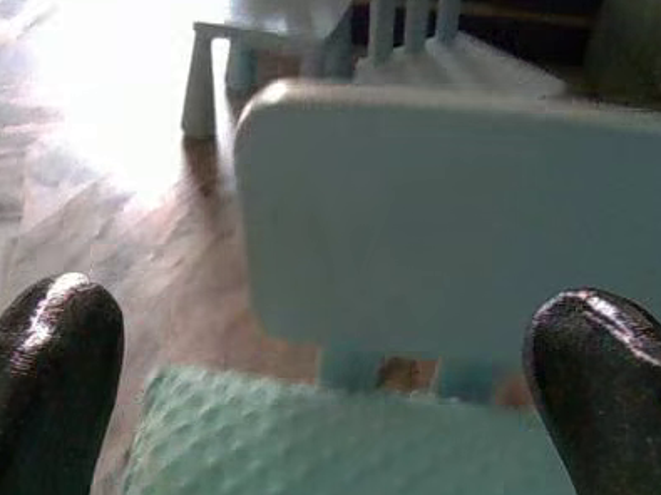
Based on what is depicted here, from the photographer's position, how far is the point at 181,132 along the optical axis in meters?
1.586

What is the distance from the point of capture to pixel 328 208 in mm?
441

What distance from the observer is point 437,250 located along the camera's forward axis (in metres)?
0.455

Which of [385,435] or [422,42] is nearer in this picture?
[385,435]

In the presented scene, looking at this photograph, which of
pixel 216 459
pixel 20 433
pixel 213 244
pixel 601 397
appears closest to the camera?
pixel 20 433

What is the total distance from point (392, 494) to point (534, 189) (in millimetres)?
205

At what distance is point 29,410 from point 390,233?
1.273ft

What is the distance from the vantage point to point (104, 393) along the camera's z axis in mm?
96

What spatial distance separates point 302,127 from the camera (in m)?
0.414

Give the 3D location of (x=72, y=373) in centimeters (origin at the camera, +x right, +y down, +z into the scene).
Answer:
(-3.2, 1.6, 8.1)

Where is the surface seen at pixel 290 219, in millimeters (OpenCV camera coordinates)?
(-27, -18, 446)

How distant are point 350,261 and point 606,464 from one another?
37.9cm

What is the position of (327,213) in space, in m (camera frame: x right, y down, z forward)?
(-0.003, -0.022, 0.443)

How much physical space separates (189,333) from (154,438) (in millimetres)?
682

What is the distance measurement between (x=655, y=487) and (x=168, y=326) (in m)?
1.104

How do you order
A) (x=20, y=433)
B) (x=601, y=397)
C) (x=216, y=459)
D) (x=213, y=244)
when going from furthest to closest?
(x=213, y=244) → (x=216, y=459) → (x=601, y=397) → (x=20, y=433)

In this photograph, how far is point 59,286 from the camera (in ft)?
0.308

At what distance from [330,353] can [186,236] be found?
0.845 m

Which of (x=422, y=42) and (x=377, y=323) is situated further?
(x=422, y=42)

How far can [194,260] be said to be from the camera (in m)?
1.260

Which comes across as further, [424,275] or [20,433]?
[424,275]

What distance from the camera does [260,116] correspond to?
0.415 m

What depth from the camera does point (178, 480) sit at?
0.418 meters
